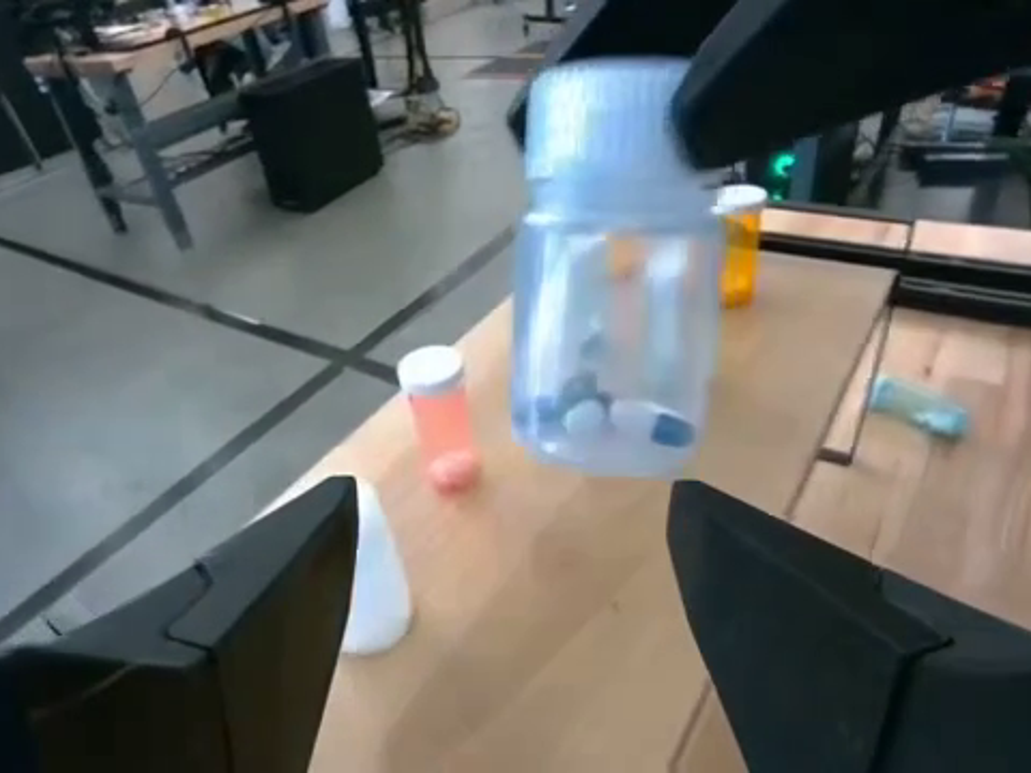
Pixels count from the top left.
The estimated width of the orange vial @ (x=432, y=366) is 22 millimetres.
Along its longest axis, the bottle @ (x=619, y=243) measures 68 millimetres.
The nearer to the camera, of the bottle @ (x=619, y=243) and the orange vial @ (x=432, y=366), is the bottle.
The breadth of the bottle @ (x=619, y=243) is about 34 millimetres.
